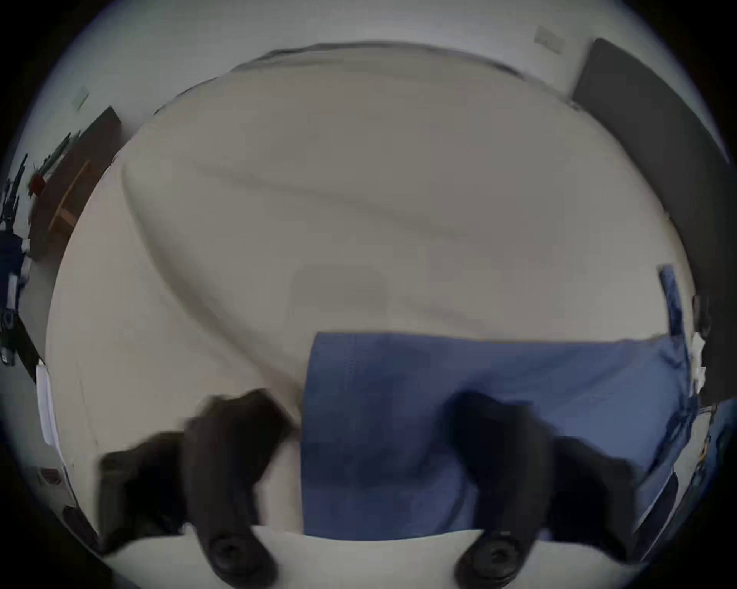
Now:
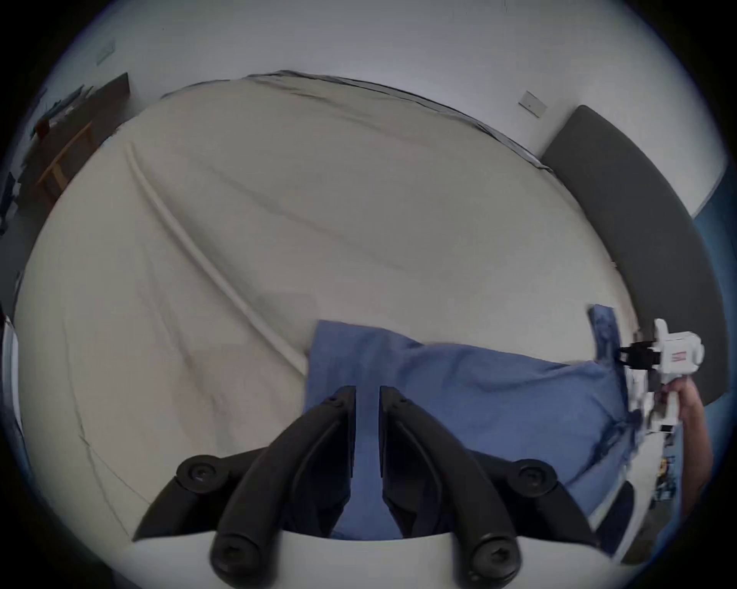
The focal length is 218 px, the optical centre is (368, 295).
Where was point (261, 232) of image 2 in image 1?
[232, 214]
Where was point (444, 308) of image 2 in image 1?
[520, 289]
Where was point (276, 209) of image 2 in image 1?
[252, 179]
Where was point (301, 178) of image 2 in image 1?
[286, 136]
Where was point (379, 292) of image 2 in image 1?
[415, 275]
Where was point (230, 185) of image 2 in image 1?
[202, 168]
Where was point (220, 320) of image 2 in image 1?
[188, 348]
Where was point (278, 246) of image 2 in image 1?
[253, 228]
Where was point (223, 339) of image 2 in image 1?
[194, 376]
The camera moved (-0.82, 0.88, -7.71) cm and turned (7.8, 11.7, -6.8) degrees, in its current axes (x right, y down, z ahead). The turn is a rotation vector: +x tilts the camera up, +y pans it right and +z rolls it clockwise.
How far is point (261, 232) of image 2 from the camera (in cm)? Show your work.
In image 1: (232, 214)
Lens distortion: too large to triangulate
Depth by eye ≈ 18.8 cm
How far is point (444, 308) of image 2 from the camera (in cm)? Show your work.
In image 1: (520, 289)
Lens distortion: too large to triangulate
Depth by eye ≈ 20.0 cm
